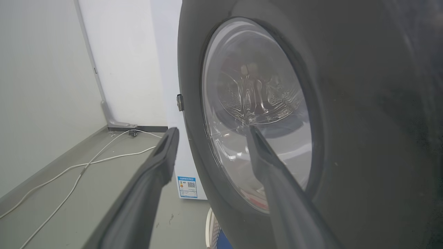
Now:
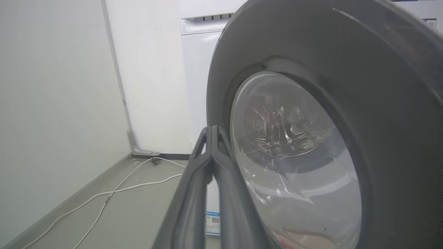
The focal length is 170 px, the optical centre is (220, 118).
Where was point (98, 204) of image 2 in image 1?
[73, 175]
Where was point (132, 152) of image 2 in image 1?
[108, 124]
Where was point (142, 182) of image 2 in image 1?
[119, 153]
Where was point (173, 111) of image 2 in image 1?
[150, 81]
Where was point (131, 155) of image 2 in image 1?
[107, 128]
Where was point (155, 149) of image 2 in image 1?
[133, 121]
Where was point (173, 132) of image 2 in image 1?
[150, 104]
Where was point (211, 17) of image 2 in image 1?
out of view
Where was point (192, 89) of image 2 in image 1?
[163, 50]
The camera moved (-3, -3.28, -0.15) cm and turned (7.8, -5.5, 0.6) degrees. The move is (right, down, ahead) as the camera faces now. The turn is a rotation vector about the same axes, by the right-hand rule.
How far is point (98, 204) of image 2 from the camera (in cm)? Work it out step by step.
Match in image 1: (73, 175)
Lens distortion: too large to triangulate
Depth by eye ≈ 89.1 cm
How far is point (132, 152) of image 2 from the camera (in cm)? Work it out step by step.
Match in image 1: (108, 124)
Lens distortion: small
With the camera's turn undone = (108, 124) rotated by (-7.8, 5.5, -0.6) degrees = (129, 147)
Disparity in y = 147 - 152 = -5 px, too small to triangulate
Depth by eye ≈ 128.7 cm
